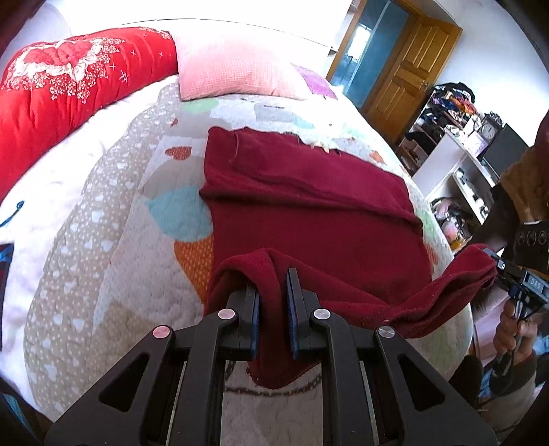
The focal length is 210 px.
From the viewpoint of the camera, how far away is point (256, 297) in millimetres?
92

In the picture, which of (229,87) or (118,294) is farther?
(229,87)

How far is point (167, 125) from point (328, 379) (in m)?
0.441

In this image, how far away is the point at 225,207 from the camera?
248 mm

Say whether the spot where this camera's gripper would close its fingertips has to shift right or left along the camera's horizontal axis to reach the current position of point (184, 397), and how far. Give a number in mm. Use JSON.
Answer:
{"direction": "left", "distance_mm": 24}

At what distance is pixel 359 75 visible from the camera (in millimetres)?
2391

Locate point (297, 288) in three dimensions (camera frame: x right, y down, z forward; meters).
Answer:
(0.012, 0.030, 0.097)

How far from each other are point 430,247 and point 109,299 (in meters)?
0.518

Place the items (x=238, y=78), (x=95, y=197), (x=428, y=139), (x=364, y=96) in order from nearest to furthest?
(x=95, y=197) < (x=238, y=78) < (x=428, y=139) < (x=364, y=96)

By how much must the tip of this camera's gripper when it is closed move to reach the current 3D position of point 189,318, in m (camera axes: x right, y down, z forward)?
(-0.075, 0.050, 0.040)

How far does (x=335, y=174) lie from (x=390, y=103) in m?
2.843

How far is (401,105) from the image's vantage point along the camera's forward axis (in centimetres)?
200.9

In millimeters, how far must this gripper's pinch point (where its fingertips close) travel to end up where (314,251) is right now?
128

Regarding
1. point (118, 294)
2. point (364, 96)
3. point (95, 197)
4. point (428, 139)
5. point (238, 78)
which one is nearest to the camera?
point (118, 294)

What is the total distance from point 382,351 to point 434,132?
2.321 m

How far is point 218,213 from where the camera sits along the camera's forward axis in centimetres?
24.2

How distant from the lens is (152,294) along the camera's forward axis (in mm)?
170

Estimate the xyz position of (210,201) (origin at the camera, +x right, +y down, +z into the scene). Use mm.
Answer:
(-76, -30, 253)

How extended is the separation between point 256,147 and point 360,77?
3273mm

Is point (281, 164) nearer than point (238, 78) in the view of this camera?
Yes

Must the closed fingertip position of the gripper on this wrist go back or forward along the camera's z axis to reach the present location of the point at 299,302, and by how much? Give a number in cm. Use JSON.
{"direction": "back", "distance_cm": 4.3}

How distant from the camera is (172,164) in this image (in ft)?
0.940

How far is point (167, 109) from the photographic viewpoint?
0.378 metres

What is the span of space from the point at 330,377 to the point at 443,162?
1.870m

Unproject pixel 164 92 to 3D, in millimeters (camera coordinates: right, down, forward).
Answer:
(-271, -336, 408)

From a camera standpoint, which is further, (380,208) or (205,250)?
(380,208)

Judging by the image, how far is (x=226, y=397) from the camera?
5.40 inches
